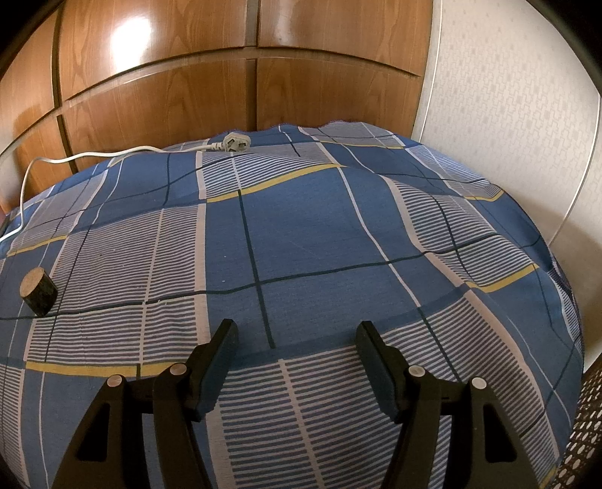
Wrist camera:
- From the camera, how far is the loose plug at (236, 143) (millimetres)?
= 273
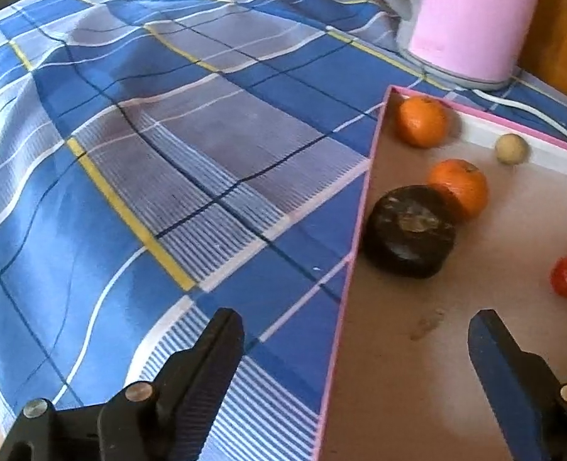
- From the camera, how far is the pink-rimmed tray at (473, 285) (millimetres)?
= 193
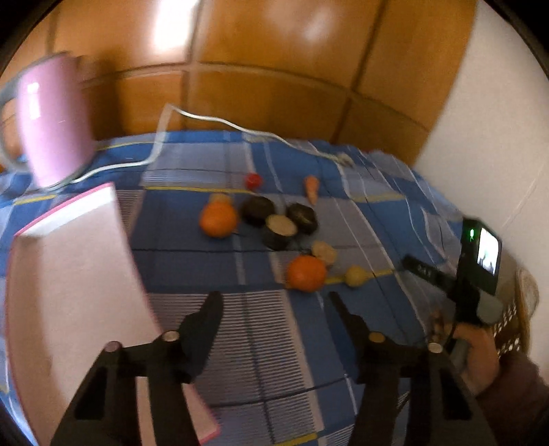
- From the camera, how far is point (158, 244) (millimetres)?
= 211
